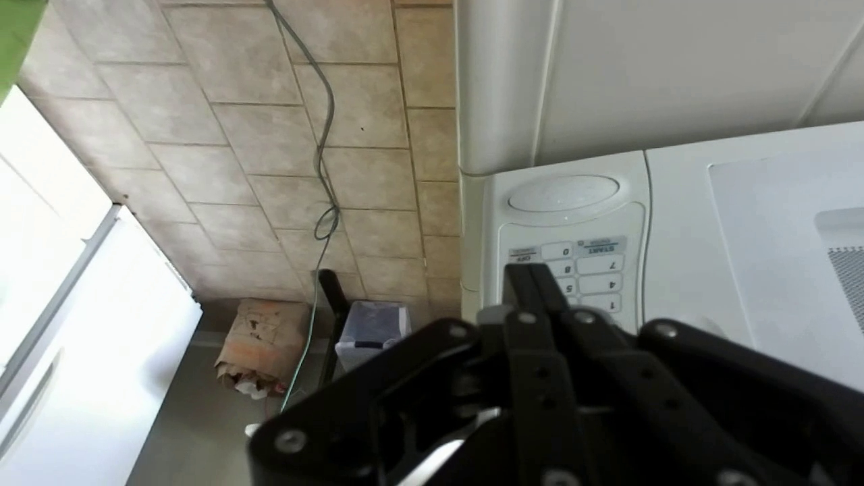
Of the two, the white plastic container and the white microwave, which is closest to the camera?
white microwave
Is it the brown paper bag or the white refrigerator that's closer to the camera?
white refrigerator
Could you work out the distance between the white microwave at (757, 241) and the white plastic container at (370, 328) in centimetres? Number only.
223.5
